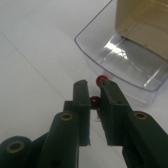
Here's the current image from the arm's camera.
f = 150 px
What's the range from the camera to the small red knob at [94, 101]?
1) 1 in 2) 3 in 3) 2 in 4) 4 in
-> 4)
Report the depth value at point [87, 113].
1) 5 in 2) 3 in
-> 2)
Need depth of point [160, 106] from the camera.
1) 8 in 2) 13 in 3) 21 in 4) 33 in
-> 1)
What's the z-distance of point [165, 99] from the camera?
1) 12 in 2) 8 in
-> 2)
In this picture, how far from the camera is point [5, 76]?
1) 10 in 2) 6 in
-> 1)
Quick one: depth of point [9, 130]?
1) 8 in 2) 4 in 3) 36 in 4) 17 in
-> 1)
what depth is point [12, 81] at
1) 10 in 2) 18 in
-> 1)
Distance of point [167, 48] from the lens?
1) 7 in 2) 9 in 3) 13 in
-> 2)
